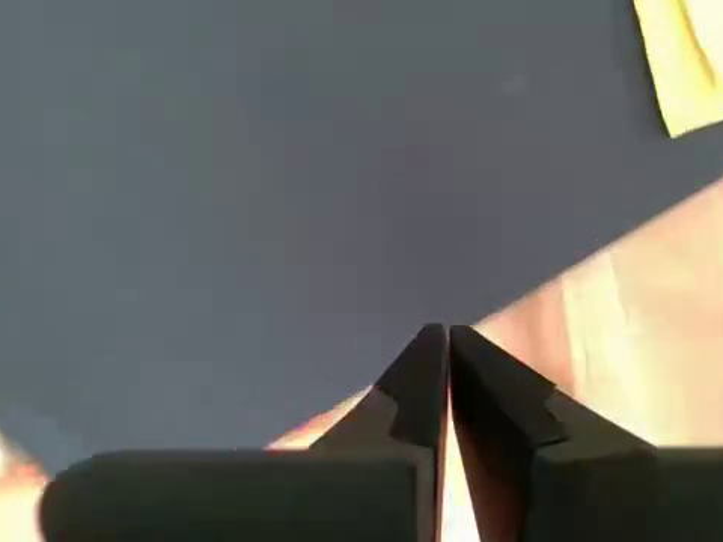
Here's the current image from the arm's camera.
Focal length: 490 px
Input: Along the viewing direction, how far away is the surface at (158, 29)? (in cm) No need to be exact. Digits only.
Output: 17
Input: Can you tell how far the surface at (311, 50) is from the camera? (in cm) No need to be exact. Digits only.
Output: 17
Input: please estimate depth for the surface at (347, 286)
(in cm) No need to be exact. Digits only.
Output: 19
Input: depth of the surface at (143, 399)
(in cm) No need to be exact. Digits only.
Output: 21
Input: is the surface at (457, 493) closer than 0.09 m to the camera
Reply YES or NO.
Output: NO
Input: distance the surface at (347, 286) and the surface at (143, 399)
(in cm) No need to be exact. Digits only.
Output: 10
